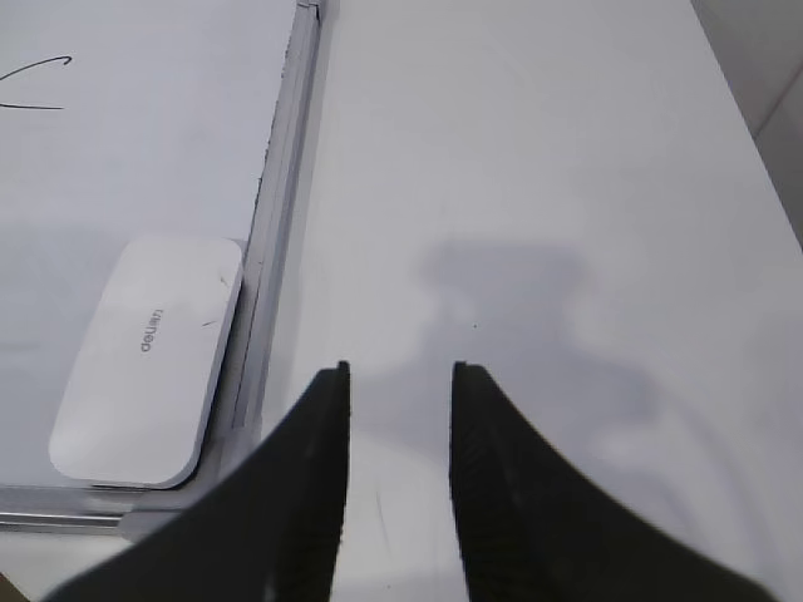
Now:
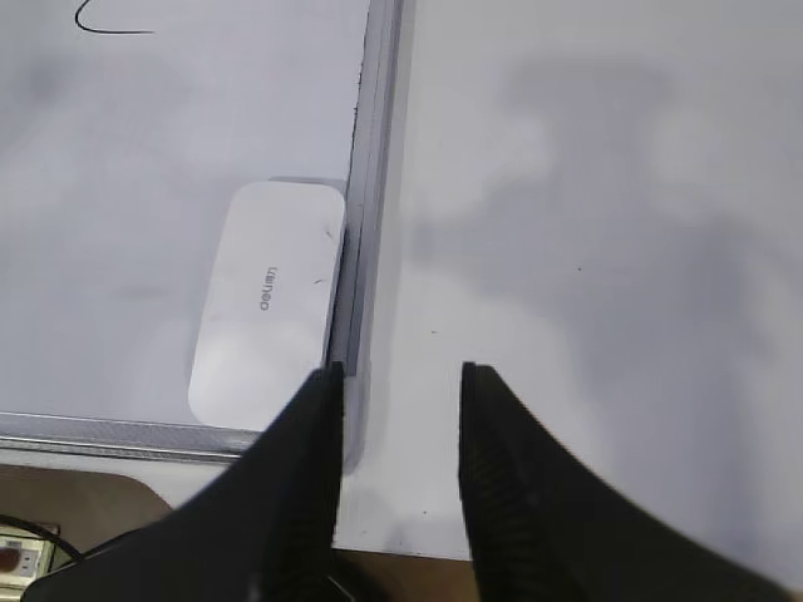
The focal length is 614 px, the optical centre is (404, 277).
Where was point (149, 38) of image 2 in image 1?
[58, 113]
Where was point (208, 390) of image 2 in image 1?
[73, 438]
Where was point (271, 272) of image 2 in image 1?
[156, 314]
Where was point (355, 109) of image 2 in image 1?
[260, 179]
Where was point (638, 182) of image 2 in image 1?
[525, 250]
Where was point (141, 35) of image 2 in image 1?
[49, 111]
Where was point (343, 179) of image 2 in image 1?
[243, 239]
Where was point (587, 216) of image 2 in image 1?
[480, 278]
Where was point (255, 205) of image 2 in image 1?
[147, 255]
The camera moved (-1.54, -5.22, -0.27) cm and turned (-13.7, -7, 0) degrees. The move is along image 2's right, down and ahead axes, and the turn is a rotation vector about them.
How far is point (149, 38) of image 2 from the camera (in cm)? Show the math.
Match in image 1: (58, 113)
Lens distortion: small
With the camera's turn undone = (58, 113) rotated by (13.7, 7, 0) degrees = (124, -42)
Shift in y = -42 - 38 = -80 px
Pixels from centre = -42 - 277 = -319 px
Depth = (focal length × move down - pixels from centre × move ahead) / shift = (614 × (-5.22) - (-319) × (-0.27)) / (-80) = (-3205.08 - 86.13) / (-80) = -3291.21 / (-80) = 41.1 cm
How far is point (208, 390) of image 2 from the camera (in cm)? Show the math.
Match in image 1: (73, 438)
Lens distortion: small
With the camera's turn undone = (73, 438) rotated by (13.7, 7, 0) degrees = (173, 283)
Shift in y = 283 - 390 = -107 px
Pixels from centre = 283 - 277 = 6 px
Depth = (focal length × move down - pixels from centre × move ahead) / shift = (614 × (-5.22) - 6 × (-0.27)) / (-107) = (-3205.08 - (-1.62)) / (-107) = -3203.46 / (-107) = 29.9 cm
